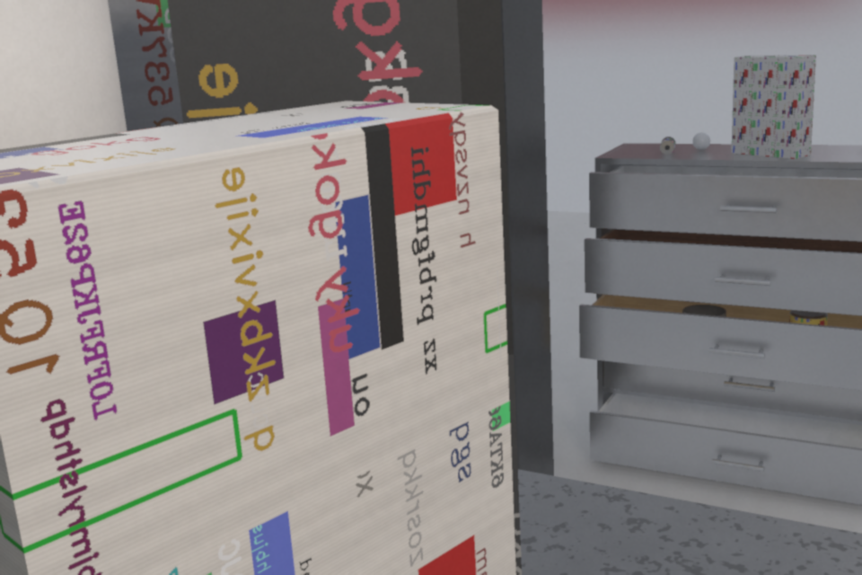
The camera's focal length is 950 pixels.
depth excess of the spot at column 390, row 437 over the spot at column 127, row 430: 34 millimetres
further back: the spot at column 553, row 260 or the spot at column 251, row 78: the spot at column 553, row 260
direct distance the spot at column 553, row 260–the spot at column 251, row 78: 3913 millimetres
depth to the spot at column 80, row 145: 138 millimetres
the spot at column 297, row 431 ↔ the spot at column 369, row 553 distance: 28 millimetres
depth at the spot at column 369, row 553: 153 millimetres
